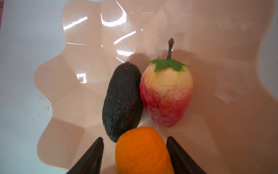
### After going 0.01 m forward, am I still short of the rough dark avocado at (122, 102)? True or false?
true

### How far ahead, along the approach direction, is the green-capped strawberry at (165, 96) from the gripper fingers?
Approx. 0.4 in.

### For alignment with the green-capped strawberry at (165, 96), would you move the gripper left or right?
Should be right.

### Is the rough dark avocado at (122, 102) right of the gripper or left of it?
Left, judging by the image.

